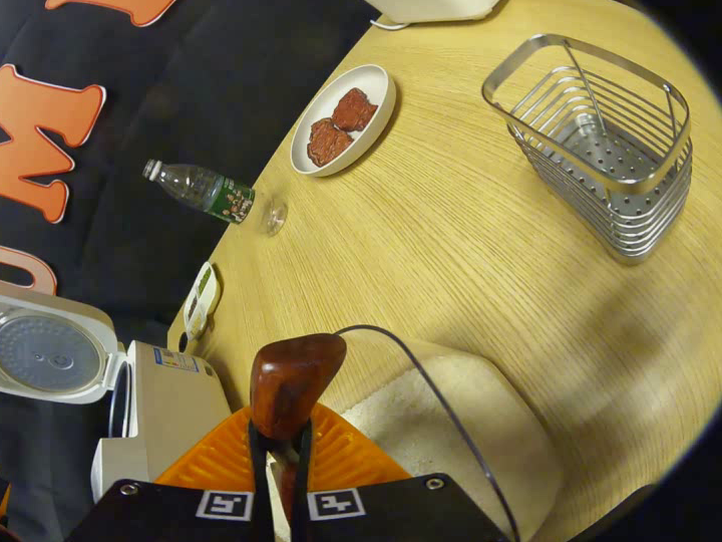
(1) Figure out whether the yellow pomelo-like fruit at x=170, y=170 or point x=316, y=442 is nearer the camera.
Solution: Not visible.
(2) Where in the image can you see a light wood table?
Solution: x=485, y=225
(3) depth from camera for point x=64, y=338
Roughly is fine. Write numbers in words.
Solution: Three hundred six millimetres.
